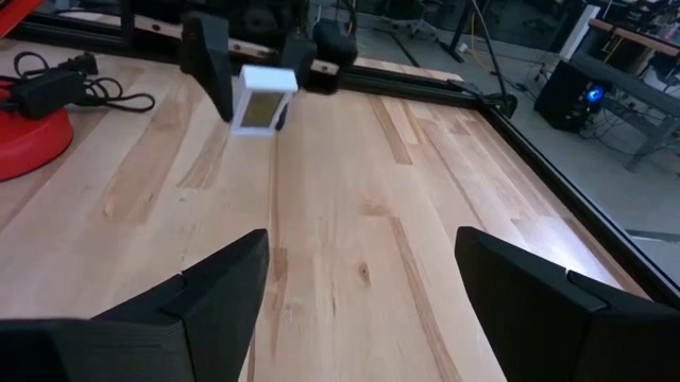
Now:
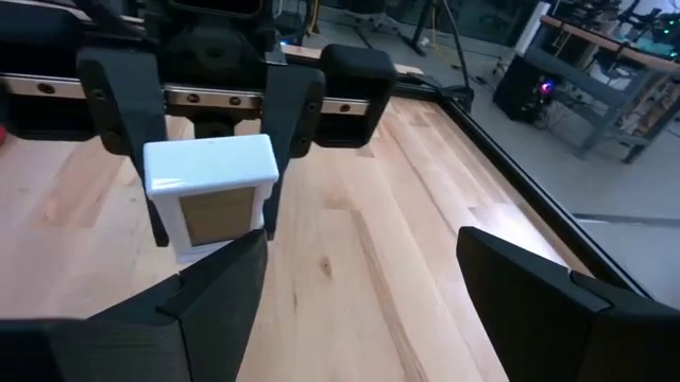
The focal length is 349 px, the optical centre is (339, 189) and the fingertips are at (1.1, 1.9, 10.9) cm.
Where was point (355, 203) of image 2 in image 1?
[393, 210]
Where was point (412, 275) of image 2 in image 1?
[451, 285]
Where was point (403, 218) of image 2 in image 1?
[442, 226]
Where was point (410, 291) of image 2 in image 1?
[449, 301]
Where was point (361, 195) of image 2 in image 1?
[400, 203]
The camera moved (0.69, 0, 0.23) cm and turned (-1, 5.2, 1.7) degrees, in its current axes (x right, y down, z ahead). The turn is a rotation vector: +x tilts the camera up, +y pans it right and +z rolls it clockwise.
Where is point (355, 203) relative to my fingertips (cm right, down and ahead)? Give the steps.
Same point in image 1: (393, 210)
Lens distortion: small
Without the rotation = (393, 210) rotated by (1, -5.2, -1.7) degrees = (361, 203)
Parallax in x = 361 - 355 = 6 px, too small to triangulate
Depth by eye ~ 34.8 cm
Right of the camera = (x - centre x) * depth / focal length = (355 - 339) * 34.8 / 349 = 1.6 cm
Down from the camera = (y - centre y) * depth / focal length = (203 - 189) * 34.8 / 349 = 1.4 cm
Offset = (right, down, depth) - fingertips = (1.6, 1.4, 34.8) - (1.1, 1.9, 10.9) = (0.5, -0.5, 23.9) cm
If I closed now, would that point be between the fingertips? no
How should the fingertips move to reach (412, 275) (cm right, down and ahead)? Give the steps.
Same point in image 1: (451, 285)
Lens distortion: small
Without the rotation = (451, 285) rotated by (1, -5.2, -1.7) degrees = (419, 273)
Parallax in x = 419 - 412 = 7 px, too small to triangulate
Depth by eye ~ 29.2 cm
Right of the camera = (x - centre x) * depth / focal length = (412 - 339) * 29.2 / 349 = 6.1 cm
Down from the camera = (y - centre y) * depth / focal length = (275 - 189) * 29.2 / 349 = 7.2 cm
Offset = (right, down, depth) - fingertips = (6.1, 7.2, 29.2) - (1.1, 1.9, 10.9) = (5.0, 5.3, 18.3) cm
If I closed now, would that point be between the fingertips? no
